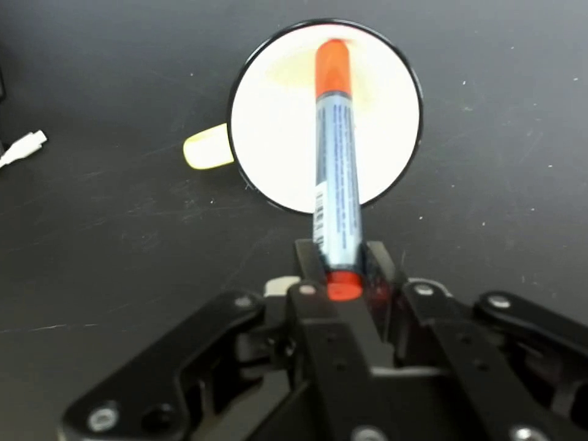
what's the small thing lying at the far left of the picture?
it's a white cable connector, like the end of a usb cable.
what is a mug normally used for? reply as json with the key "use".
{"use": "holding drinks like coffee or tea"}
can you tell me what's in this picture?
a black gripper is holding a marker with a red-orange cap over a mug with a white inside and a pale yellow handle, on a dark surface with a white cable connector off to the left.
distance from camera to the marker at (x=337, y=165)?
Roughly 7.3in from the viewpoint.
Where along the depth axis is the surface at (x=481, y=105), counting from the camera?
I'd say 12.2in.
